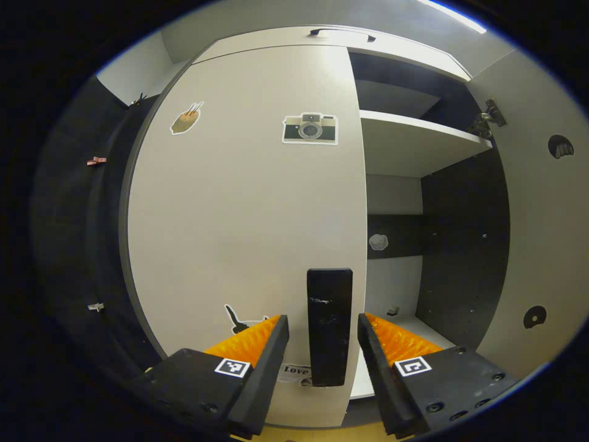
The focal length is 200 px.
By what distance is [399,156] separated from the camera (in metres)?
0.293

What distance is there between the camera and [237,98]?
16.5 cm

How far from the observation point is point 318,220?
152mm

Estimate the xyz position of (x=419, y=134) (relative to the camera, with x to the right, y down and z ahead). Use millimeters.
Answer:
(163, -134, 200)

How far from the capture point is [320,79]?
15.9 cm

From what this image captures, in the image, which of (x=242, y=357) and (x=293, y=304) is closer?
(x=242, y=357)

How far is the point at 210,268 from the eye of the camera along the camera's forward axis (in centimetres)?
15.8

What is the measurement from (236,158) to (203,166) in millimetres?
34

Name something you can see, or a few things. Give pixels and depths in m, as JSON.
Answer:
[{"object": "shelves", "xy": [419, 144], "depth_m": 0.230}, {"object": "tall black handle", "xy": [330, 325], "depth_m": 0.117}]

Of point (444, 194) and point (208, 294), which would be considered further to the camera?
point (444, 194)

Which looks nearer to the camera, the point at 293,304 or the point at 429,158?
the point at 293,304

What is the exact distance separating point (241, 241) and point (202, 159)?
9.6 centimetres

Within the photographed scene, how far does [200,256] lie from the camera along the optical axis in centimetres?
15.9

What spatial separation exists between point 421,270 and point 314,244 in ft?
1.439

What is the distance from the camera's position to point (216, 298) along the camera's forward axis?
15.7cm

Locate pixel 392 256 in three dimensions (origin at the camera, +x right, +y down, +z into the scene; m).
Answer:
(0.242, 0.102, 0.438)

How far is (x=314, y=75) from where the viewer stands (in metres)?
0.160

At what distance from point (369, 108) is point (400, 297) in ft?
1.822
